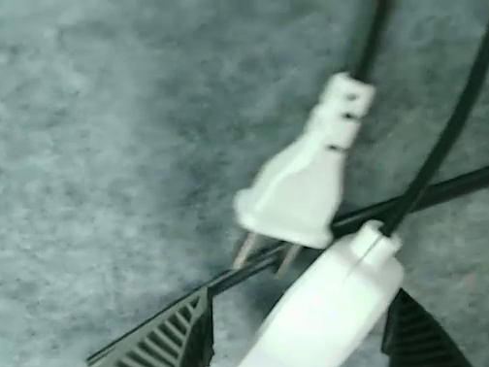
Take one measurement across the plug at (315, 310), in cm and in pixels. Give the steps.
Physical span ≈ 2.3 cm
Edge pixels: (291, 287), (356, 348)
Span in the image = sqrt((356 - 291)^2 + (348 - 287)^2) = 89 px
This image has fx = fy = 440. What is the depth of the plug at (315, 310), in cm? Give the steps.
Depth = focal length * physical span / span in the image = 440 * 2.3 / 89 = 11.4 cm
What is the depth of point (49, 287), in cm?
12.5
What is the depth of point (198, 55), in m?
0.096
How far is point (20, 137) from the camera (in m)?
0.101
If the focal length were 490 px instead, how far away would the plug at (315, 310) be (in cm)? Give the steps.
Depth = focal length * physical span / span in the image = 490 * 2.3 / 89 = 12.7 cm
